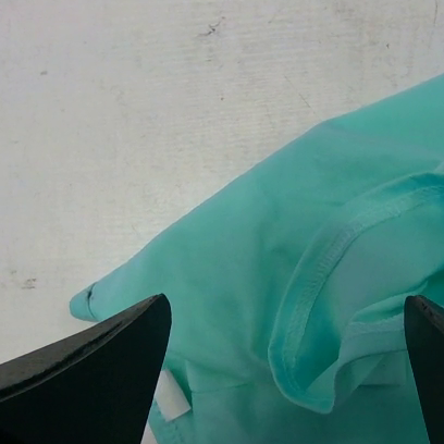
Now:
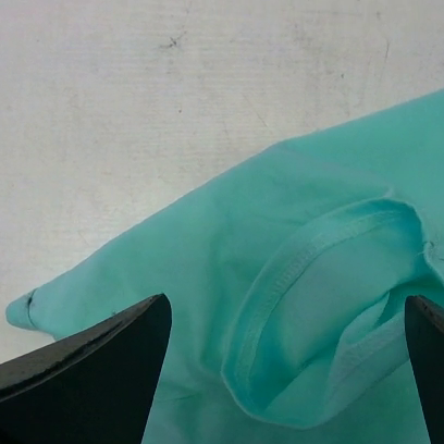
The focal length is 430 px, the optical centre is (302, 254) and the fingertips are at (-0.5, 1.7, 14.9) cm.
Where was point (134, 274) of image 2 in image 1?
[184, 265]
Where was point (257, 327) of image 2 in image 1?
[303, 311]
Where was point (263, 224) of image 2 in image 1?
[310, 208]
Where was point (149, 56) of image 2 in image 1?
[189, 45]
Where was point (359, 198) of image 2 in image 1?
[401, 174]
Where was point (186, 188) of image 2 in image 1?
[231, 176]
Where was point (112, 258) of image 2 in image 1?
[163, 250]
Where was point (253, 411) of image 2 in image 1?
[294, 397]
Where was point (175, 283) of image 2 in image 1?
[225, 272]
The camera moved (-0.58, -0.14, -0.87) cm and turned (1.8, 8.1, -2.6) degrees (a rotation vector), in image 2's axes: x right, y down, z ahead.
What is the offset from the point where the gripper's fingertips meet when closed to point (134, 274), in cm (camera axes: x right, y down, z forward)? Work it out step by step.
In image 1: (184, 265)
Lens distortion: small
With the camera's turn undone = (184, 265) rotated by (-1.8, -8.1, 2.6) degrees = (115, 272)
Parallax in x = 115 - 134 = -19 px
Pixels from centre = 115 - 302 = -187 px
Depth = (focal length * move right - pixels from centre * move ahead) / parallax = (430 * (-0.58) - (-187) * (-0.87)) / (-19) = (-249.4 - 162.69) / (-19) = -412.09 / (-19) = 21.7 cm
Right of the camera = (x - centre x) * depth / focal length = (134 - 302) * 21.7 / 430 = -8.5 cm
Down from the camera = (y - centre y) * depth / focal length = (274 - 254) * 21.7 / 430 = 1.0 cm
Offset = (right, down, depth) - fingertips = (-8.5, 1.0, 21.7) - (-0.5, 1.7, 14.9) = (-8.0, -0.7, 6.8) cm
Between the fingers? no
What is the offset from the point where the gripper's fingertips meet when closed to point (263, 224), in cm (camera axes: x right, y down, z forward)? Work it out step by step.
In image 1: (310, 208)
Lens distortion: small
With the camera's turn undone = (310, 208) rotated by (-1.8, -8.1, 2.6) degrees = (251, 220)
Parallax in x = 251 - 263 = -12 px
Pixels from centre = 251 - 302 = -51 px
Depth = (focal length * move right - pixels from centre * move ahead) / parallax = (430 * (-0.58) - (-51) * (-0.87)) / (-12) = (-249.4 - 44.37) / (-12) = -293.77 / (-12) = 24.5 cm
Right of the camera = (x - centre x) * depth / focal length = (263 - 302) * 24.5 / 430 = -2.2 cm
Down from the camera = (y - centre y) * depth / focal length = (224 - 254) * 24.5 / 430 = -1.7 cm
Offset = (right, down, depth) - fingertips = (-2.2, -1.7, 24.5) - (-0.5, 1.7, 14.9) = (-1.7, -3.4, 9.6) cm
Between the fingers? no
